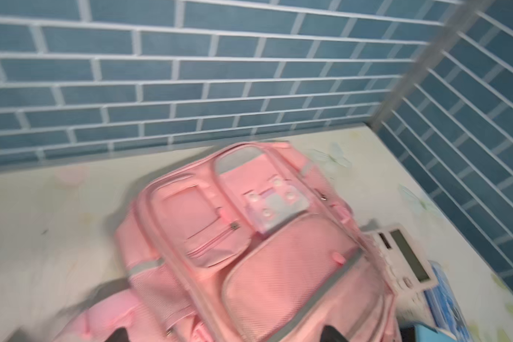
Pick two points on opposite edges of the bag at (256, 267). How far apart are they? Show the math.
True size ≈ 42.4 cm
Opposite edges: (126, 217), (395, 321)
Size in pixels = √((395 - 126)² + (321 - 217)²) = 288 px
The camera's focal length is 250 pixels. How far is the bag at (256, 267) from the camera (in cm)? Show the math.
Depth = focal length × true size / size in pixels = 250 × 42.4 / 288 = 36.8 cm
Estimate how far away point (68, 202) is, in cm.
42.2
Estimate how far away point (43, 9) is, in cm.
30.5
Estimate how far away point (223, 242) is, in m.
0.371
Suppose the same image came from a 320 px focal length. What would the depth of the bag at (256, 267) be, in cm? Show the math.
Depth = focal length × true size / size in pixels = 320 × 42.4 / 288 = 47.1 cm
